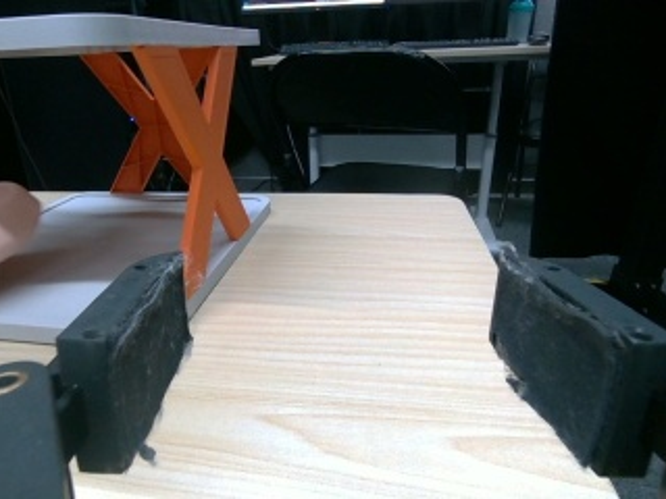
Question: Where along the depth axis is pixel [34, 111], counting from the camera in cm? Round it. Leave out the unit.
Answer: 155

Question: Say the depth of pixel [209, 462]. Give it in cm. Round it. Leave out the unit.
Answer: 19

Question: How far off is the rack at [67, 36] from whoever took this picture in cm? Round it. Leave out the unit.
Answer: 19

Question: How much distance separates the camera from pixel [311, 104] in cm? Round it. Leave out the unit.
Answer: 106

Question: What distance is there between the rack at [67, 36] and pixel [34, 111] in cm? Round it. Leave out the unit.
Answer: 172

Question: camera to pixel [217, 181] distance pls
Give it in cm. Round it. Leave out the unit.
Answer: 32

Question: nearer the camera? pixel [286, 387] or pixel [3, 296]
Answer: pixel [286, 387]

Question: Under 20 centimetres from the camera, pixel [184, 104]?
Answer: No.

